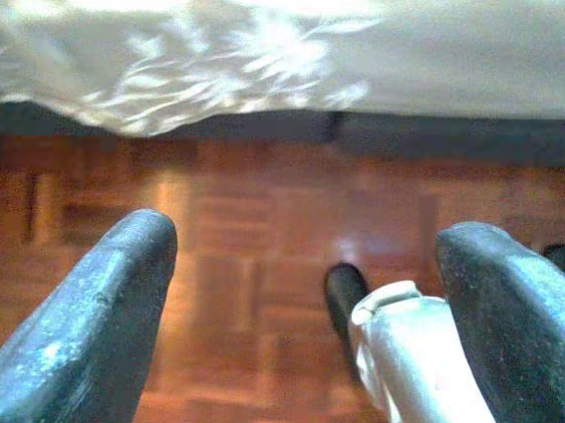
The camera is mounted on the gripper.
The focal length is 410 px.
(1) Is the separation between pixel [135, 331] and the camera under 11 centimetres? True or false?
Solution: True
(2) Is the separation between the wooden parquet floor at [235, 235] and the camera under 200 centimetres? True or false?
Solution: True
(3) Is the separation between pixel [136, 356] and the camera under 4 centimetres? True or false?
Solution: False
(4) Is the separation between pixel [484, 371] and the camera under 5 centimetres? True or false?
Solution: False
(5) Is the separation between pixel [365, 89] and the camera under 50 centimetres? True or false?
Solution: True
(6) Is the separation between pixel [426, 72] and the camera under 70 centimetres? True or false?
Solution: True
